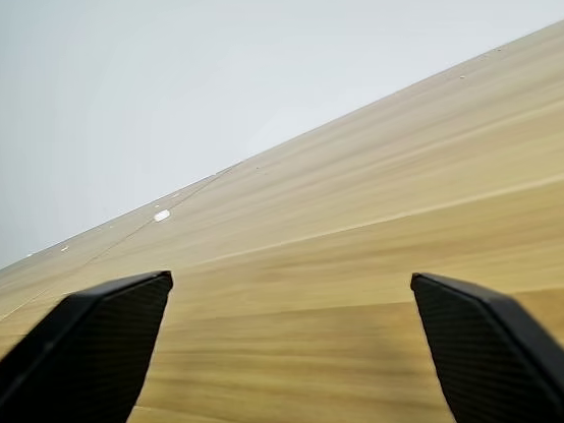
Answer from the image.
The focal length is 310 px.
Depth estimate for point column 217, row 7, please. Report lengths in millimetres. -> I'd say 547 millimetres.
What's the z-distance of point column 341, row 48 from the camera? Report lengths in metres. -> Point column 341, row 48 sits about 0.532 metres away.
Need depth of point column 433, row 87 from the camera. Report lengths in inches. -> Roughly 18.9 inches.
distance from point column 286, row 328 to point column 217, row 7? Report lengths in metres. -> 0.568 metres or so.
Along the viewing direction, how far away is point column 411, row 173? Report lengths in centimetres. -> That's 25.0 centimetres.
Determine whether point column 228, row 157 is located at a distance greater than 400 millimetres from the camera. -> Yes
